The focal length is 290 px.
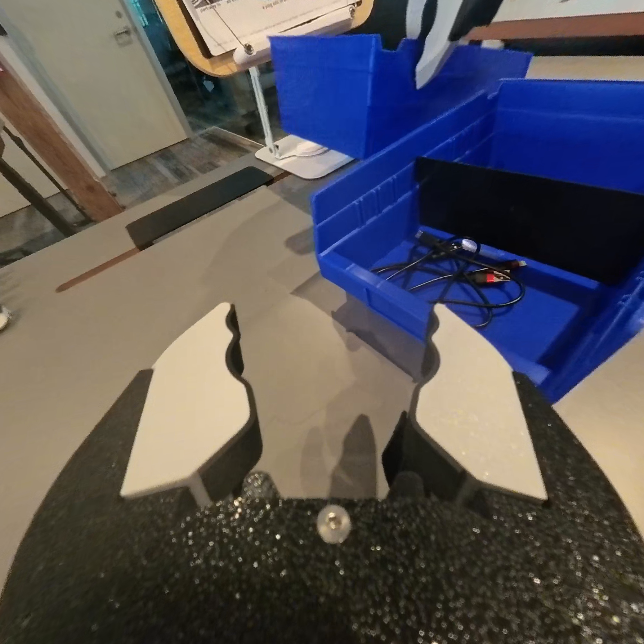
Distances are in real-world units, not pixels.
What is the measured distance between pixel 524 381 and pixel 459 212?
9.95 inches

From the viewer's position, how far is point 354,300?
292 mm

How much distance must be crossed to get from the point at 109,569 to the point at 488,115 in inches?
17.56

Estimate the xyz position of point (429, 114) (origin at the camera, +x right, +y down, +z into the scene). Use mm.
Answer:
(127, -242, 335)

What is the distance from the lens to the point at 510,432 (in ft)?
0.223

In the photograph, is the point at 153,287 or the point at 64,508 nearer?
the point at 64,508

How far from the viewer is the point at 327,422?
219 millimetres

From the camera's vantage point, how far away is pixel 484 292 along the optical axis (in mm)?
263

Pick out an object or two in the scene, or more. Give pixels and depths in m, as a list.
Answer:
- black strip [198,205]: 0.507 m
- blue bin [378,287]: 0.226 m
- black divider [527,208]: 0.239 m
- instruction board [284,14]: 0.413 m
- white stand [303,160]: 0.533 m
- grey table [134,313]: 0.351 m

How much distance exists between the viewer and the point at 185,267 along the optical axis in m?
0.392

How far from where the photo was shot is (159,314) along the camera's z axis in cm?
34.1

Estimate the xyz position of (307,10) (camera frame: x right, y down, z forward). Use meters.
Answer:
(-0.021, -0.456, 0.425)

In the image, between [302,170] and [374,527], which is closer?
[374,527]

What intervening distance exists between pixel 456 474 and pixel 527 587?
0.069 feet

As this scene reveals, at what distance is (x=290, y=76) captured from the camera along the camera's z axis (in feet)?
1.214

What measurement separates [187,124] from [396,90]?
12.636ft

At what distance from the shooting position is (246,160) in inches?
23.69

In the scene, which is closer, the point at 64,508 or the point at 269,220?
the point at 64,508
